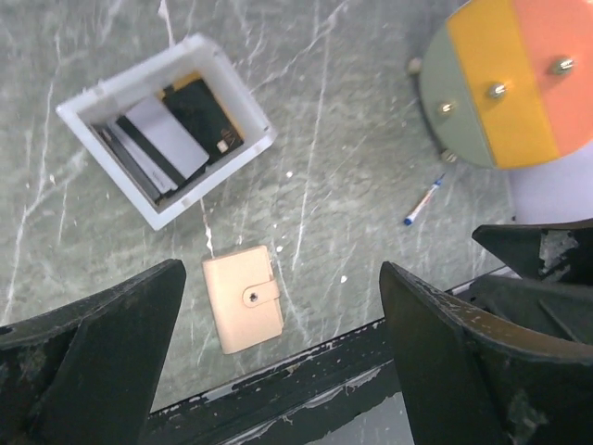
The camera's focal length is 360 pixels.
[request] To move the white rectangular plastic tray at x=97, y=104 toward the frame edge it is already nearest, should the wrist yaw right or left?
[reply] right
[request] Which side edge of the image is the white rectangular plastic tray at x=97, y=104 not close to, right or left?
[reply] right
